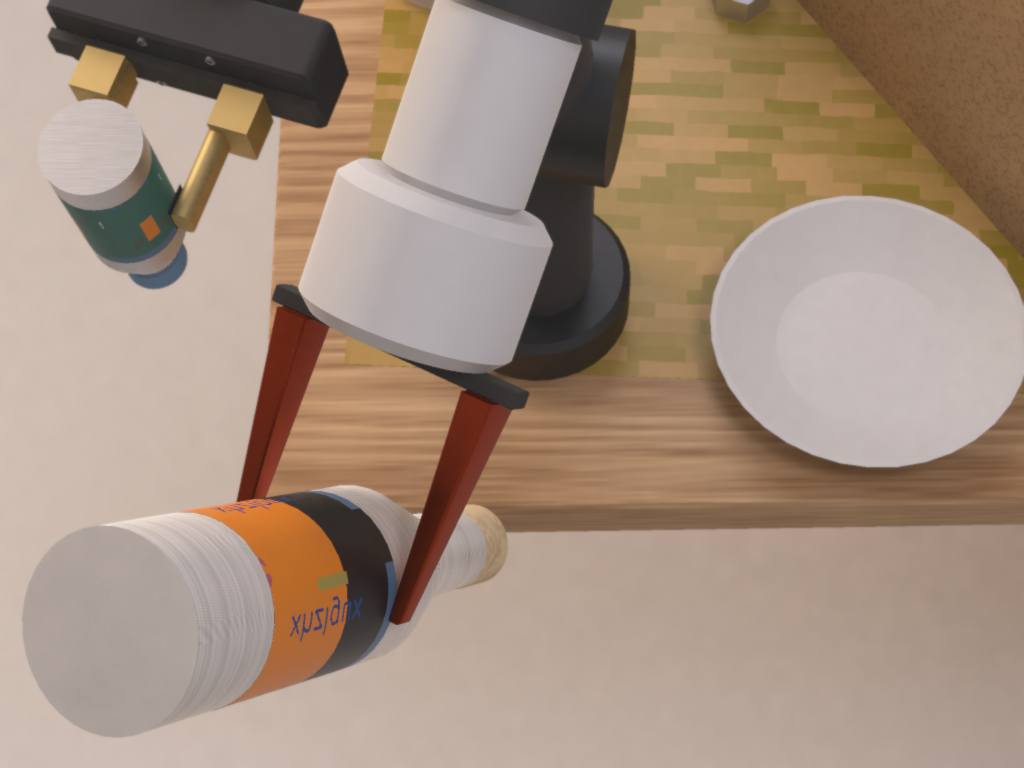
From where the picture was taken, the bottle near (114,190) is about 35.8 in away.
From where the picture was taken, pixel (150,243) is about 37.8 in away.
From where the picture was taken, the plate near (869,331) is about 45.2 in away.
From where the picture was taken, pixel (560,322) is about 44.0 in away.
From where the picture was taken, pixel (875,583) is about 79.9 in away.
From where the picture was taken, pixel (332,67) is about 38.6 in away.
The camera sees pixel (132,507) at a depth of 82.1 in.
